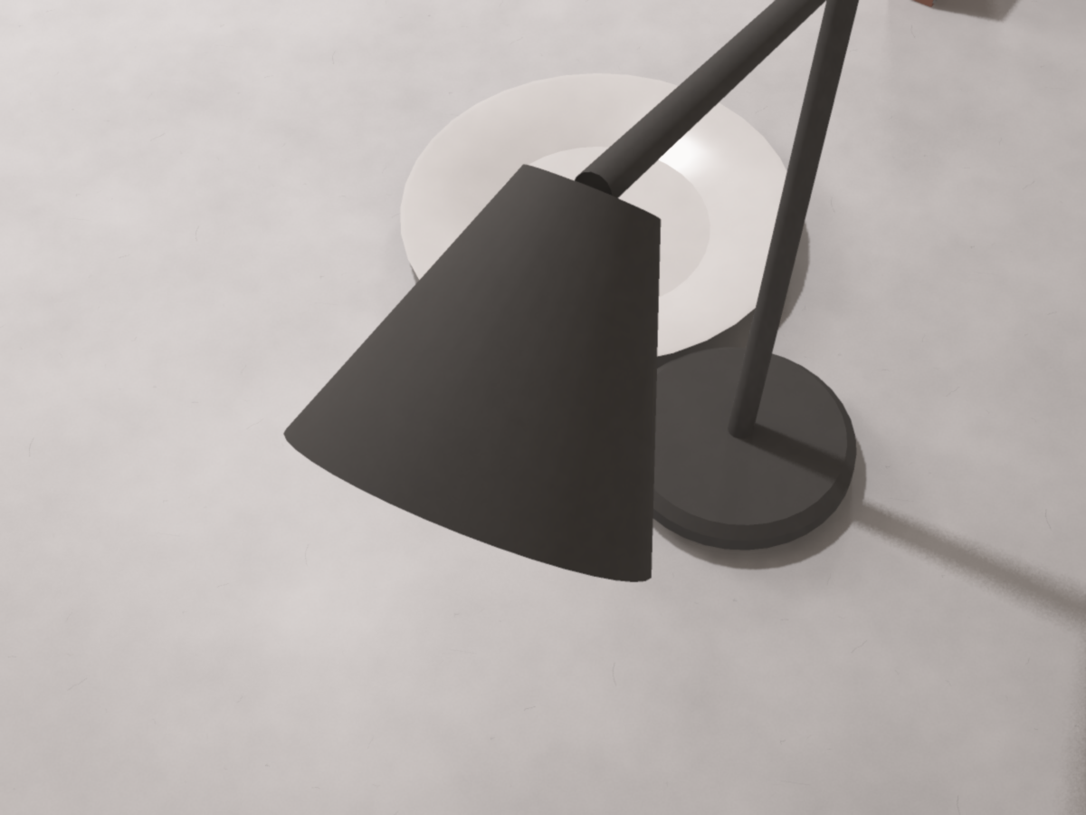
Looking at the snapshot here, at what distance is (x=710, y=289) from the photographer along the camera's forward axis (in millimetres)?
798

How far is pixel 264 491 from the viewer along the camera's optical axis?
2.436ft

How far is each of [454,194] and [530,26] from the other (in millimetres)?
153

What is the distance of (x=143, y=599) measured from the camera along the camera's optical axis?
70.9 cm

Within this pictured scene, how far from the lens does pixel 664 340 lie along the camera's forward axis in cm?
77.2

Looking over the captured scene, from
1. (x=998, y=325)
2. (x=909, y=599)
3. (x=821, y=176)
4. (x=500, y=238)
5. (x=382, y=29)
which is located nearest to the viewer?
(x=500, y=238)

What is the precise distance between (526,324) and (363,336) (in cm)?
41.1

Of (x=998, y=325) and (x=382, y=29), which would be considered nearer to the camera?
(x=998, y=325)

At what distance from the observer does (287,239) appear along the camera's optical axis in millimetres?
838

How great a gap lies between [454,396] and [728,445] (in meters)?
0.357

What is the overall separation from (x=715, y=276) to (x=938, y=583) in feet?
0.644

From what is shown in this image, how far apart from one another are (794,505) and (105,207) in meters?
0.406

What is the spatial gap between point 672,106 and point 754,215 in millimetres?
375

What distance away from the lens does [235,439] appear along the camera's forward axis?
76.1 centimetres

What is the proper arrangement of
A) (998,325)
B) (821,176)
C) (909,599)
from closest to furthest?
1. (909,599)
2. (998,325)
3. (821,176)

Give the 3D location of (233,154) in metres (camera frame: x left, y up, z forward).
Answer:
(0.171, 0.140, 0.877)

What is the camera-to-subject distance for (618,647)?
0.689 meters

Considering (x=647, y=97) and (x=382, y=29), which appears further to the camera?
(x=382, y=29)

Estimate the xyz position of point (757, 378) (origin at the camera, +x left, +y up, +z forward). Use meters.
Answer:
(-0.096, 0.013, 0.709)

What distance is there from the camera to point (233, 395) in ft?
2.548

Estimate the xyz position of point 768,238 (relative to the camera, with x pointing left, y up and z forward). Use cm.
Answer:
(-11.5, 8.6, 81.2)

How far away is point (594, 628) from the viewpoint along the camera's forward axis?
696 millimetres

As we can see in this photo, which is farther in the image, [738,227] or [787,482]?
[738,227]
